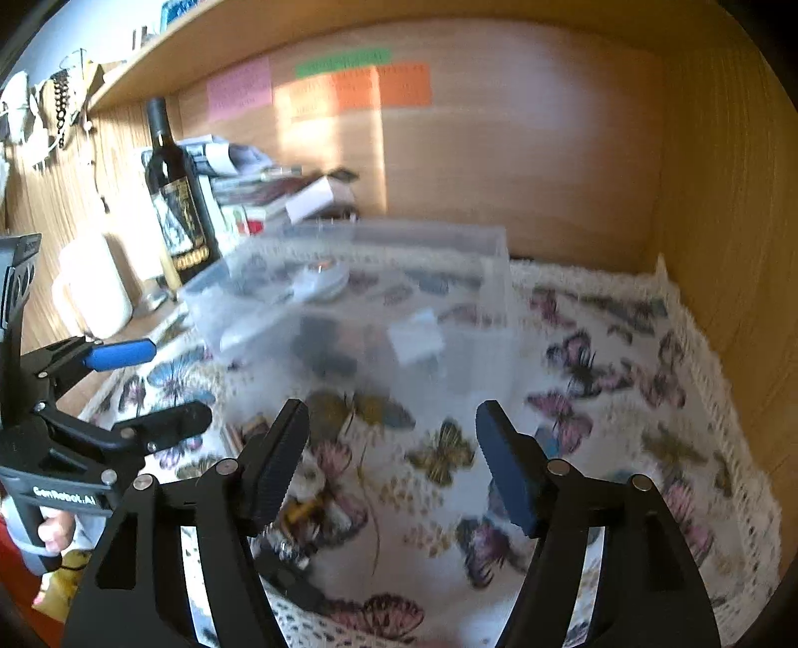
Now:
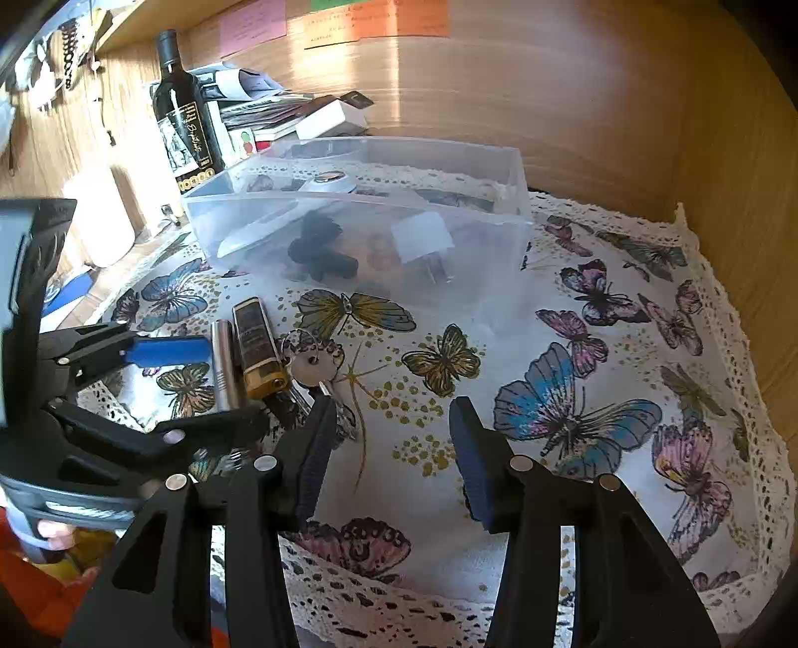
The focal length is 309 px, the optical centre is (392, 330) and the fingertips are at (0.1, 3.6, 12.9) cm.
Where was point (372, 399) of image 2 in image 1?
[380, 494]
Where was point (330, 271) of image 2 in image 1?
[331, 369]
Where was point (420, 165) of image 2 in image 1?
[408, 244]
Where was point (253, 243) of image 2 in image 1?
[254, 334]
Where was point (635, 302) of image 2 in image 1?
[617, 370]
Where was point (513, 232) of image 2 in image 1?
[500, 341]
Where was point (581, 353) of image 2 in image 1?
[566, 430]
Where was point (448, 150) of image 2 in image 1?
[435, 230]
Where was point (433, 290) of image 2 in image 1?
[429, 386]
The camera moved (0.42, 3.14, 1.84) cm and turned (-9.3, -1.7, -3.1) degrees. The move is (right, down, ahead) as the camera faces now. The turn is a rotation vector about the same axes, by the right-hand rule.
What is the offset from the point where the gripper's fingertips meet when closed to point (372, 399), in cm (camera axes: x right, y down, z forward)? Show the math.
Match in image 1: (380, 494)
Lens distortion: too large to triangulate
Depth ≈ 15.1 cm
Right of the camera = (x − centre x) × depth ÷ focal length = (372 − 392) × 15.1 ÷ 309 = -1.0 cm
Down from the camera = (y − centre y) × depth ÷ focal length = (399 − 330) × 15.1 ÷ 309 = 3.4 cm
From the fingertips = (right, down, depth) − fingertips = (-1.0, 3.4, 15.1) − (0.1, 3.6, 12.9) = (-1.1, -0.2, 2.2) cm
Between the fingers? no
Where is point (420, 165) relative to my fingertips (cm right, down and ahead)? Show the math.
Match in image 1: (408, 244)
Lens distortion: too large to triangulate
Depth ≈ 27.9 cm
Right of the camera ≈ 2.8 cm
Down from the camera ≈ -16.7 cm
From the fingertips = (right, down, depth) − fingertips = (2.8, -16.7, 27.9) − (0.1, 3.6, 12.9) = (2.7, -20.3, 15.0) cm
Between the fingers? no
